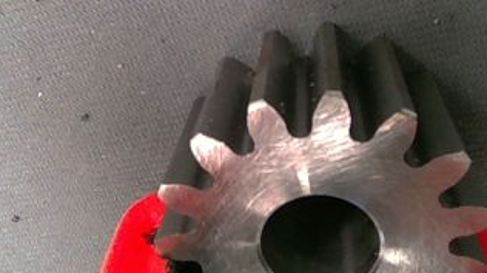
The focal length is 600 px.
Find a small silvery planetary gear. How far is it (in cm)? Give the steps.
Pixel: (318, 222)
Edges: (202, 272), (452, 125)
Size in pixels = √((452 - 202)² + (272 - 125)²) = 290 px
Real size ≈ 3.7 cm
Depth = focal length · real size / size in pixels = 600 · 3.7 / 290 = 7.7 cm
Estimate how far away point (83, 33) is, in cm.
9.3
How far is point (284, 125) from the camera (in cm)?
7.0
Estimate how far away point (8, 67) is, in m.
0.098
